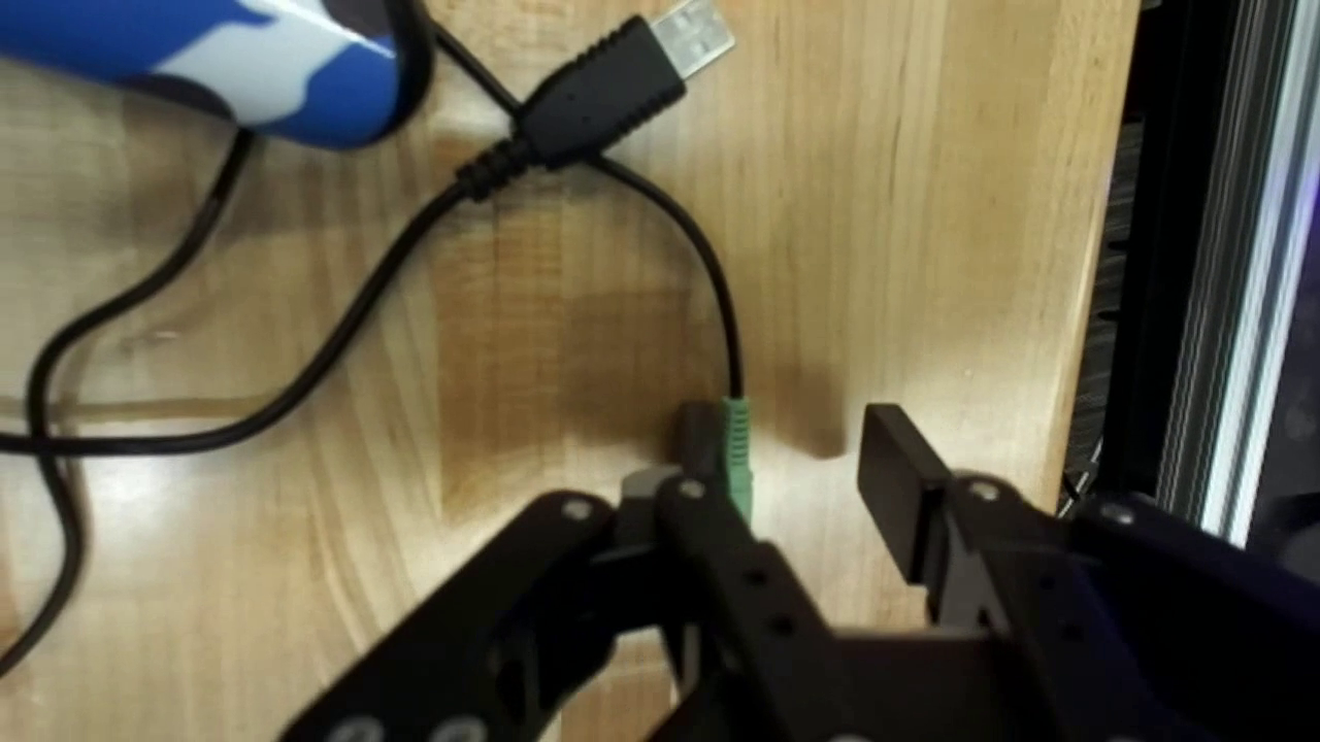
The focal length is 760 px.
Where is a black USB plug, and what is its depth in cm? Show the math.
Location: (616, 86)
Endpoints: (567, 64), (620, 139)
Apparent size = √((620 - 567)² + (139 - 64)²) = 92 px
Actual size ≈ 1.6 cm
Distance = focal length × actual size / apparent size = 760 × 1.6 / 92 = 13.2 cm
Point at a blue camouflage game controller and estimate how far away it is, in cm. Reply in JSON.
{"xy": [309, 68], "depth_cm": 11.0}
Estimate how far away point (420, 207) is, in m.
0.150
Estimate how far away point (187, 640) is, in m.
0.159
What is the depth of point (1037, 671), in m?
0.078
